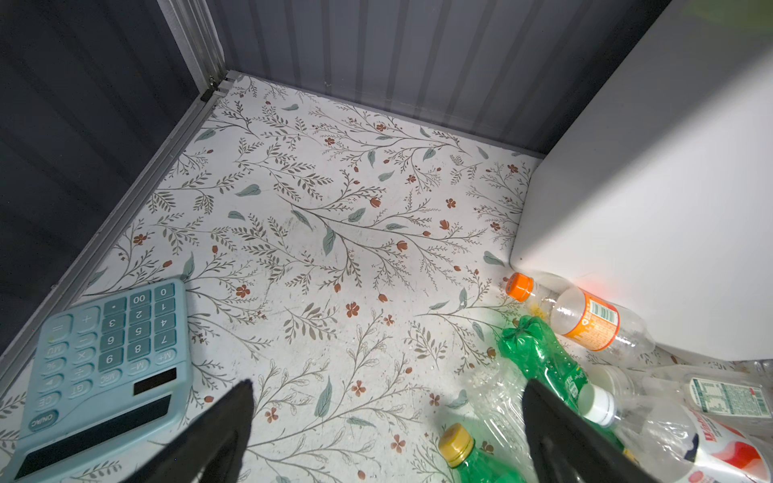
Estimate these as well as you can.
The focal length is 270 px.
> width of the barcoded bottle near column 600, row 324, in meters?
0.054
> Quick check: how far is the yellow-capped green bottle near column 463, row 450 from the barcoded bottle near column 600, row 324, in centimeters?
19.7
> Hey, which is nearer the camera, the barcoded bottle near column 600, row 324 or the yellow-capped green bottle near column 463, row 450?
yellow-capped green bottle
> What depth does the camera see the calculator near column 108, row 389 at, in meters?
0.236
